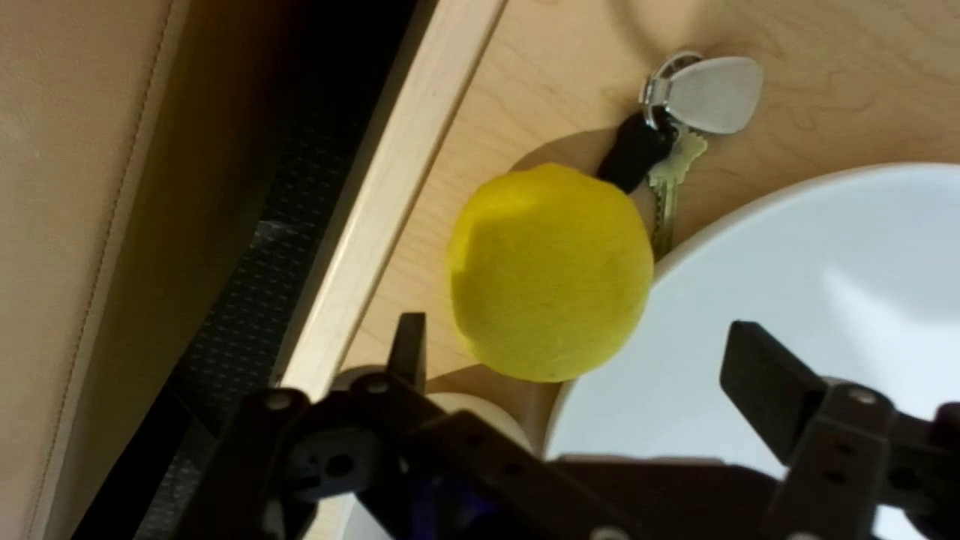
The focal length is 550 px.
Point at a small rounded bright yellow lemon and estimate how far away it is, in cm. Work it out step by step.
Pixel: (548, 252)
Opposite edges: (516, 377), (577, 171)
Span in pixels = √((577 − 516)² + (377 − 171)²) = 215 px
Real span ≈ 7.2 cm
Depth = focal length × real span ÷ span in pixels = 550 × 7.2 ÷ 215 = 18.4 cm
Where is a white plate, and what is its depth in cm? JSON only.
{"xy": [828, 263], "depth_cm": 22.9}
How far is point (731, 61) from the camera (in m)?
0.187
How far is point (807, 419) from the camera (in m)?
0.125
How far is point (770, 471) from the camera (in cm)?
28.4
